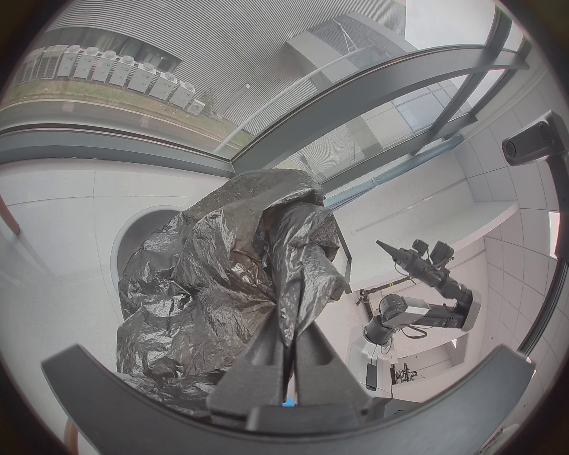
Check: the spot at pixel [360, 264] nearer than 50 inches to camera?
nope
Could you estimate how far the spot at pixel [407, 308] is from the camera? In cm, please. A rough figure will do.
The spot at pixel [407, 308] sits about 32 centimetres away.
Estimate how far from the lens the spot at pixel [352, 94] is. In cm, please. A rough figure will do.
Maybe 51 centimetres.
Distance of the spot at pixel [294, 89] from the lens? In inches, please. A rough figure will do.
The spot at pixel [294, 89] sits about 20 inches away.
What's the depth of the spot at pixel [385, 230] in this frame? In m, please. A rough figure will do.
2.48 metres.
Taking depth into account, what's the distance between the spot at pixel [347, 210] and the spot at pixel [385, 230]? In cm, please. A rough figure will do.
roughly 81 centimetres
